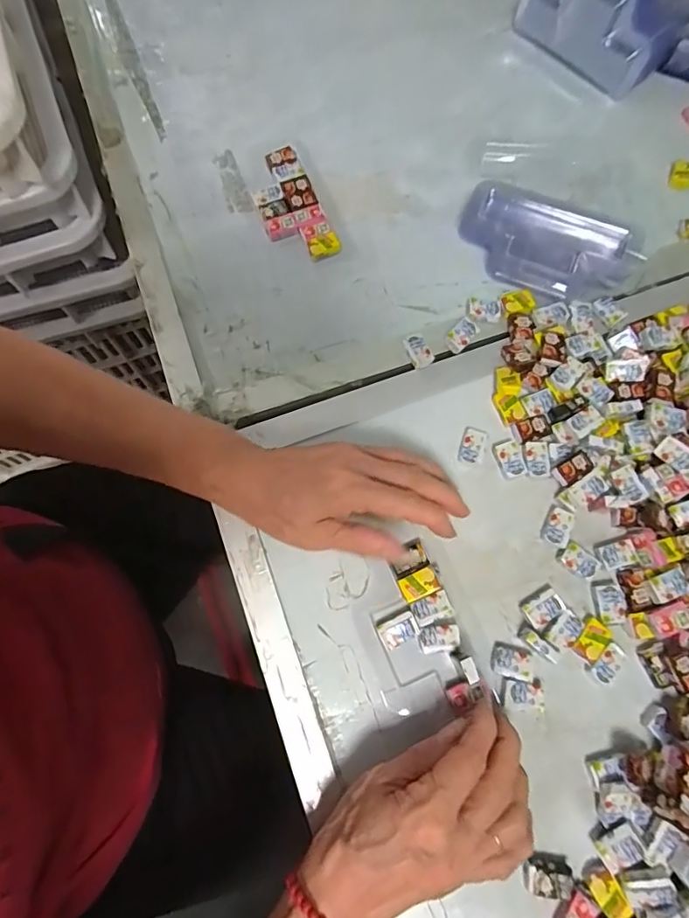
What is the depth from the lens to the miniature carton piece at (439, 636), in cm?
32.8
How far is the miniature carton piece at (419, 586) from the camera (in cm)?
33.7
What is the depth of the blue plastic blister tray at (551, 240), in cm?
41.0
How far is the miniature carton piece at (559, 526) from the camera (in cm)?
35.2
